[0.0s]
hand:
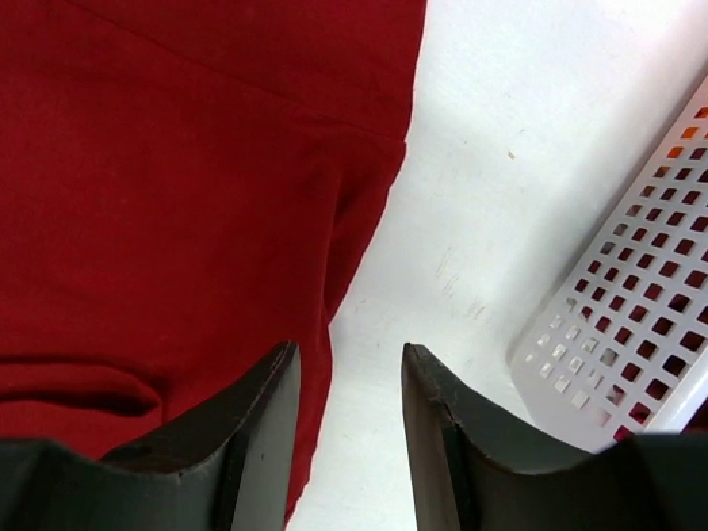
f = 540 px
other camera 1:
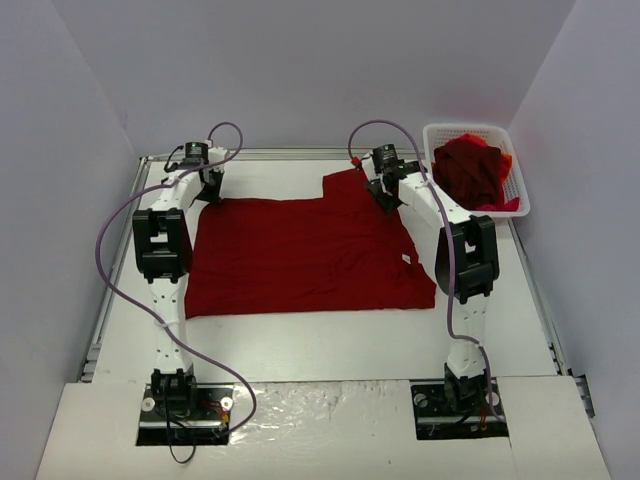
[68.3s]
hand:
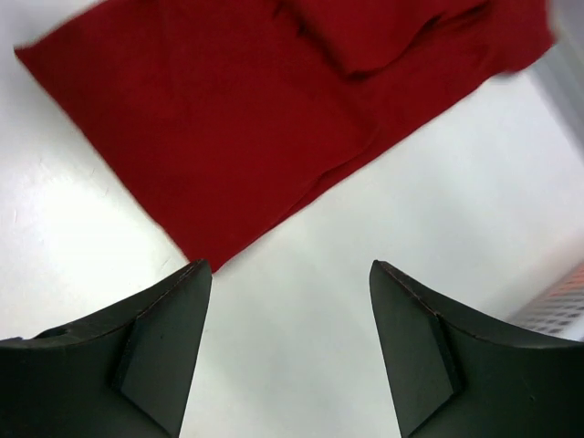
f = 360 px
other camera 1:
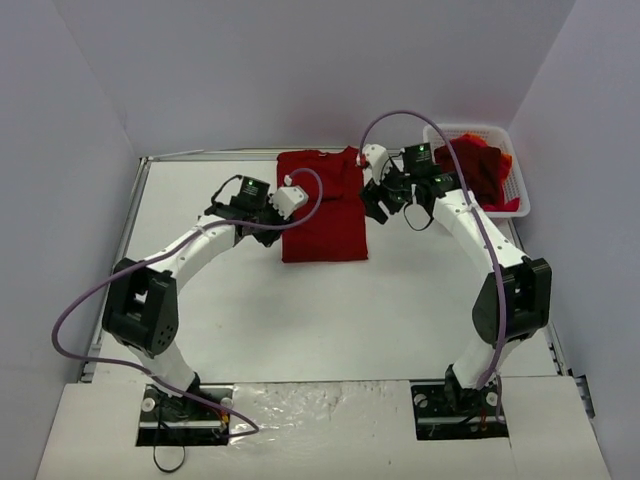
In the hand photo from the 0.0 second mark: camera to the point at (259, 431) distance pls 90 millimetres
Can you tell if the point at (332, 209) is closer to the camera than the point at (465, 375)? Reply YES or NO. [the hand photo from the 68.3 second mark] NO
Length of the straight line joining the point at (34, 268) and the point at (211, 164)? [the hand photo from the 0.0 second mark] 69 millimetres
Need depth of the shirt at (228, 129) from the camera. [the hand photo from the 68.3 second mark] 312 millimetres
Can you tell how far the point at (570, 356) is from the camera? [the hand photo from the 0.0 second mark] 236 millimetres
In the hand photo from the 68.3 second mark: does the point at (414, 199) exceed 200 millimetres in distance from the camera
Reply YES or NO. YES
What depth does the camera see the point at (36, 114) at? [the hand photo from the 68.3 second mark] 297 millimetres
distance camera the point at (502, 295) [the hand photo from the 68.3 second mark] 359 millimetres
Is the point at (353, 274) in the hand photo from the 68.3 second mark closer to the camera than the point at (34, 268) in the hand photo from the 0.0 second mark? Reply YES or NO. NO
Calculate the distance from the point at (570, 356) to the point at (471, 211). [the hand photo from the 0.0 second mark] 78 millimetres
